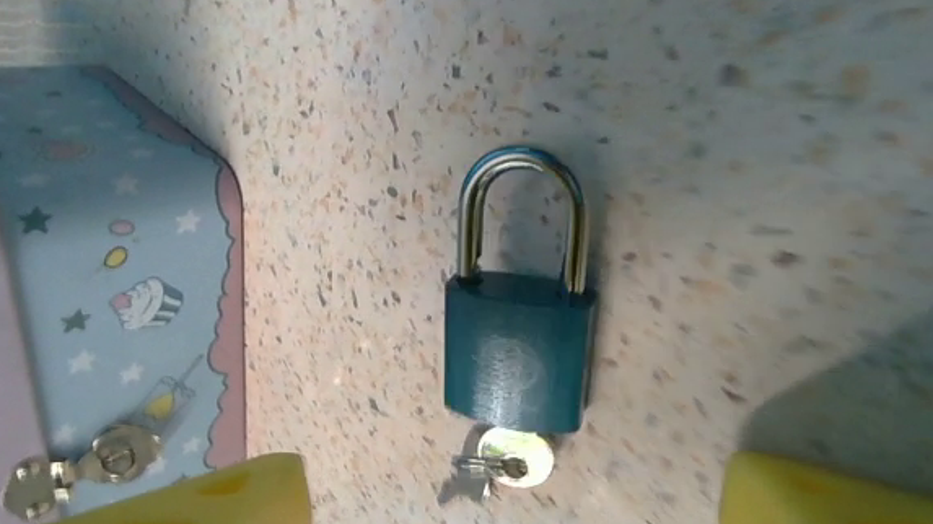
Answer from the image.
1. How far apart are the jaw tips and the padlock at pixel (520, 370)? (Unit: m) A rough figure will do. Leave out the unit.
0.02
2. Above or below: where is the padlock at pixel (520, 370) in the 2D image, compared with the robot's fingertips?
above
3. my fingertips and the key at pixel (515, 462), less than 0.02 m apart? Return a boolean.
false
